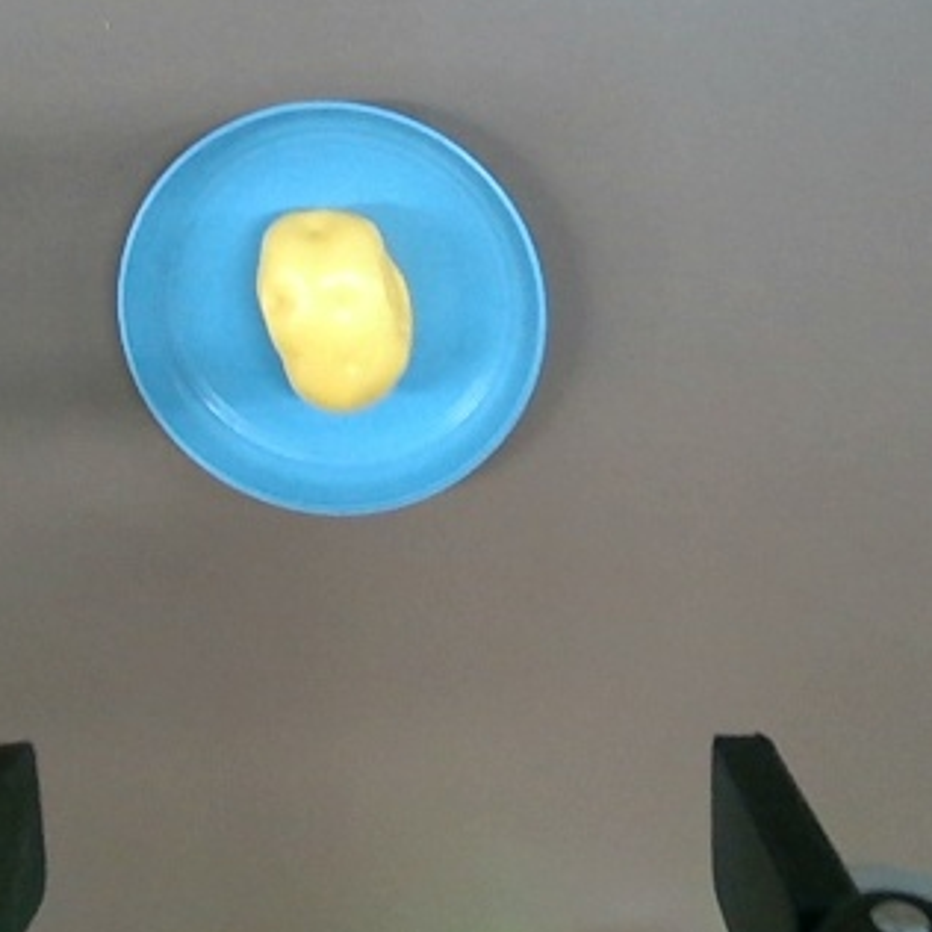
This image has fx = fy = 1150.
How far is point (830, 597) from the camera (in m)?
0.579
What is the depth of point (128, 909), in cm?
66.4
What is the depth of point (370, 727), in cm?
61.6
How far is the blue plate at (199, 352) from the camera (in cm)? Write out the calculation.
Physical span ≈ 19.5 cm
Edge pixels: (182, 157), (484, 459)
Apparent span = sqrt((484 - 182)^2 + (459 - 157)^2) = 427 px
Distance from the camera = focal length * physical span / apparent span = 1150 * 19.5 / 427 = 52.5 cm
